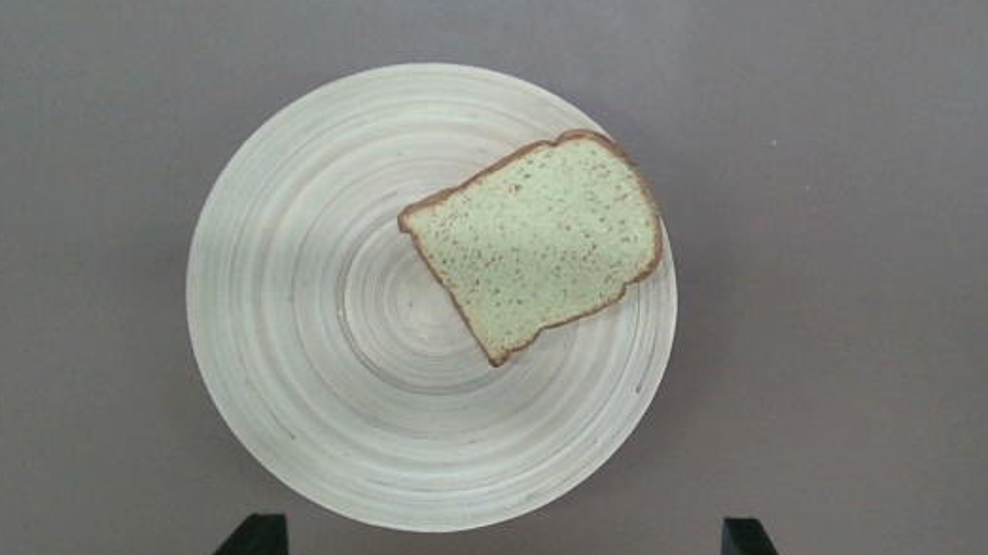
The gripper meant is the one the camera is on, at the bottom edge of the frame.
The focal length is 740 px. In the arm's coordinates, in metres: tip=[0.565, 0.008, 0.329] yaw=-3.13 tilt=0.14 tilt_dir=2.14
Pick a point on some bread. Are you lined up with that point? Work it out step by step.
Bread: pixel (542, 237)
Spot straight below the gripper: (501, 256)
Error right in the image: about 0.025 m
Error up in the image: about 0.012 m
Image right, in the arm's axes = (cos(yaw), sin(yaw)) = (cos(-3.13), sin(-3.13)) = (-1.000, -0.012)
Image up, in the arm's axes = (-sin(yaw), cos(yaw)) = (0.012, -1.000)
Move = error right * image right + error up * image up = 0.025 * (-1.000, -0.012) + 0.012 * (0.012, -1.000) = (-0.025, -0.012) m
Goal = tip + move = (0.565, 0.008) + (-0.025, -0.012) = (0.540, -0.004) m
Length of the move = sqrt((-0.025)^2 + (-0.012)^2) = 0.028 m
Lined up (within 0.02 m)? 0.028 >= 0.02, so no
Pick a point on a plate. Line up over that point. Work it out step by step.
Plate: pixel (345, 370)
Spot straight below the gripper: (501, 256)
Error right in the image: about -0.106 m
Error up in the image: about -0.078 m
Image right, in the arm's axes = (cos(yaw), sin(yaw)) = (cos(-3.13), sin(-3.13)) = (-1.000, -0.012)
Image up, in the arm's axes = (-sin(yaw), cos(yaw)) = (0.012, -1.000)
Move = error right * image right + error up * image up = -0.106 * (-1.000, -0.012) + (-0.078) * (0.012, -1.000) = (0.105, 0.079) m
Goal = tip + move = (0.565, 0.008) + (0.105, 0.079) = (0.670, 0.087) m
Length of the move = sqrt(0.105^2 + 0.079^2) = 0.131 m
Lined up to begin with (within 0.02 m)? 0.131 >= 0.02, so no
